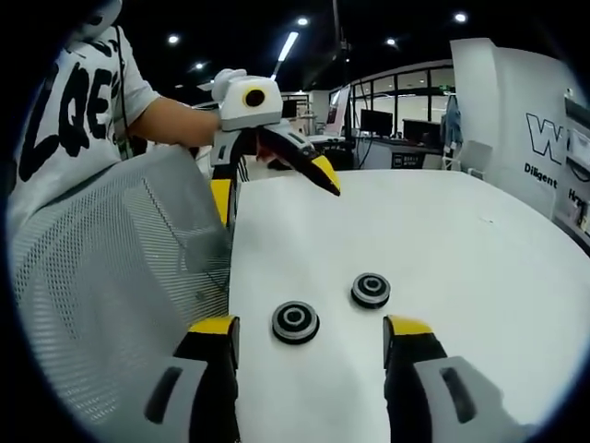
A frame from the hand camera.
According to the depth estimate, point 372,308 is 0.18 m from the camera.
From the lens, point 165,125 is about 0.26 m away.
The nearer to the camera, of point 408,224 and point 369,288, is point 369,288.
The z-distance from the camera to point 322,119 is 4.26 m.
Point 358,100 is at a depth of 4.00 m.
